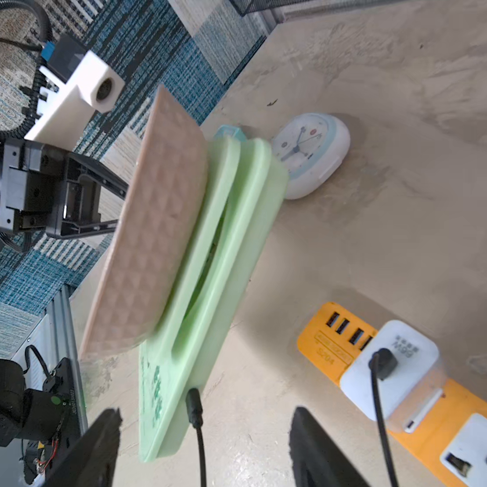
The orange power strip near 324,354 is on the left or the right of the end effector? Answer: right
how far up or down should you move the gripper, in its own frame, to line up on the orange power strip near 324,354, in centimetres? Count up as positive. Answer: -8.1
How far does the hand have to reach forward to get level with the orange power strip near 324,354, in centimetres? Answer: 12.0
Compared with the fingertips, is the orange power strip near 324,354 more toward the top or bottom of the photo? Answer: top
